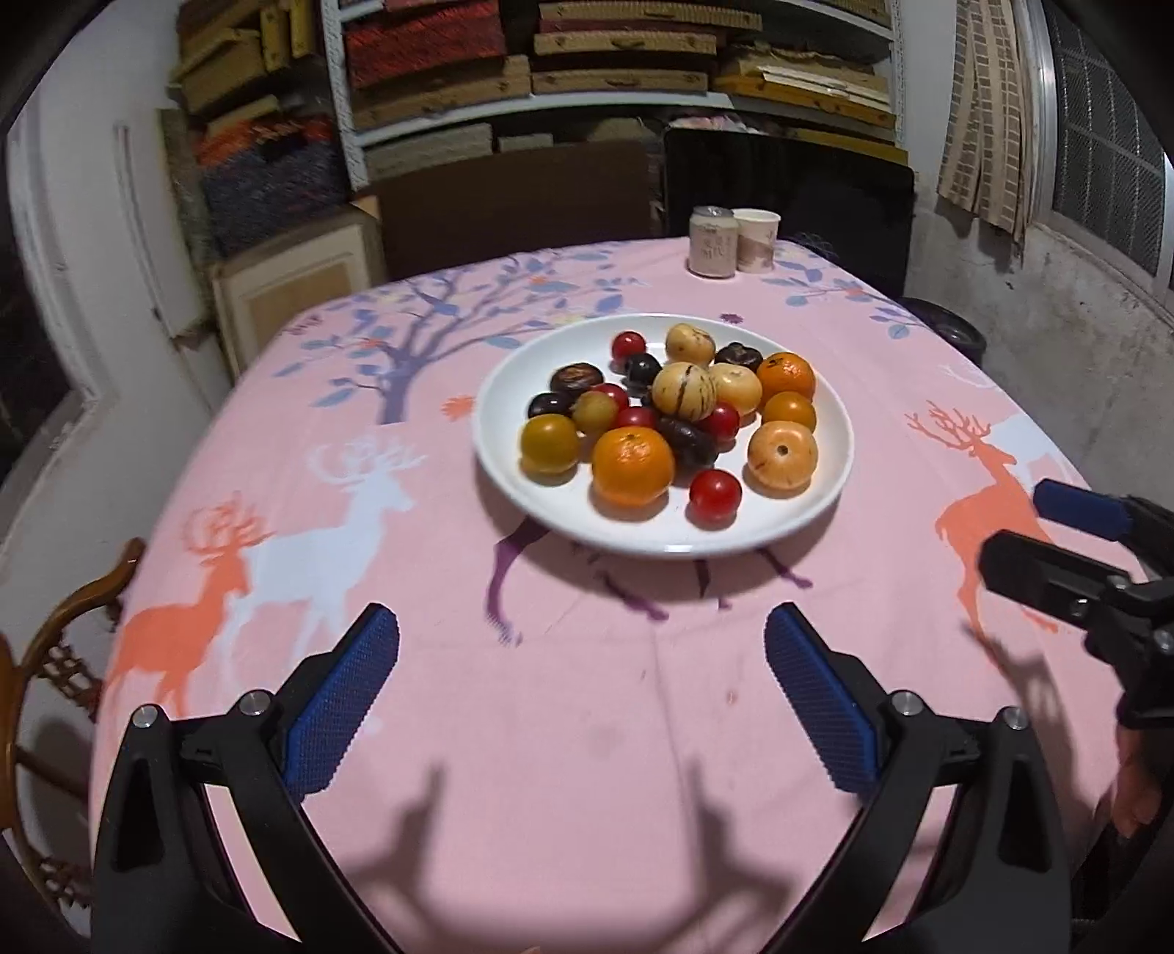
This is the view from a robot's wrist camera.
Suppose the dark purple fruit at pixel (548, 402) is moved to where the paper cup now sits. Which way does it go in the image, right or left?
right
Seen from in front of a backlit sign showing this photo, does the dark purple fruit at pixel (548, 402) appear to the left or right of the paper cup?
left
Towing the dark purple fruit at pixel (548, 402) and the paper cup away from the lens together, is the dark purple fruit at pixel (548, 402) the trailing one?
yes
A helper must lay a rope straight from the camera to one object. Which requires the longest rope, the paper cup or the dark purple fruit at pixel (548, 402)?
the paper cup
Were the photo printed and hung upside down on a wall, which of the dark purple fruit at pixel (548, 402) or the paper cup would be seen nearer the floor?
the paper cup
